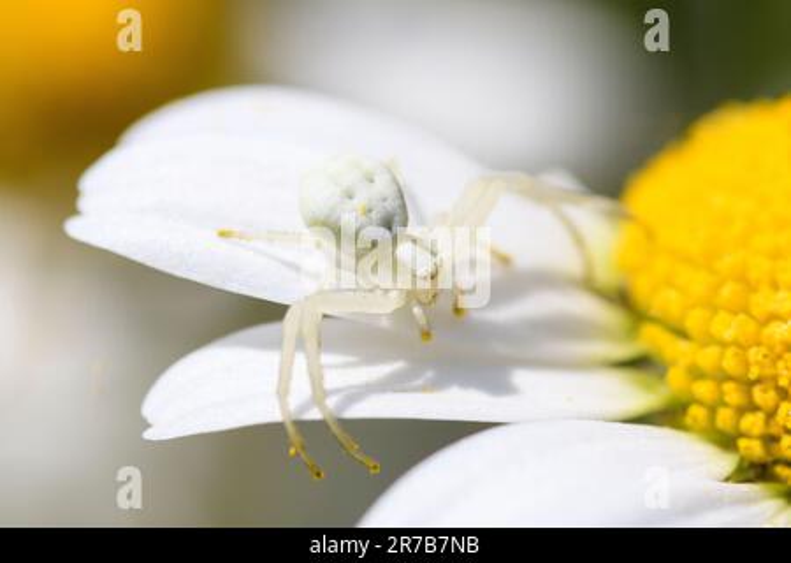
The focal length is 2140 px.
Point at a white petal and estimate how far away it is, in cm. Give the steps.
Location: (264, 176)
Endpoints: (85, 176), (596, 219)
Size in pixels = √((596 - 85)² + (219 - 176)²) = 513 px
Physical size ≈ 1.8 cm
Distance = focal length × physical size / size in pixels = 2140 × 1.8 / 513 = 7.5 cm
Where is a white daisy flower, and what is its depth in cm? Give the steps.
Location: (373, 356)
Endpoints: (83, 187), (658, 382)
Size in pixels = √((658 - 83)² + (382 - 187)²) = 607 px
Physical size ≈ 2.1 cm
Distance = focal length × physical size / size in pixels = 2140 × 2.1 / 607 = 7.4 cm
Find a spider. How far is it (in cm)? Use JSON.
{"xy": [406, 250], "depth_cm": 7.3}
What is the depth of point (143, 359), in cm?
8.8
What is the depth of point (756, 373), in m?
0.07
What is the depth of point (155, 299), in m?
0.09
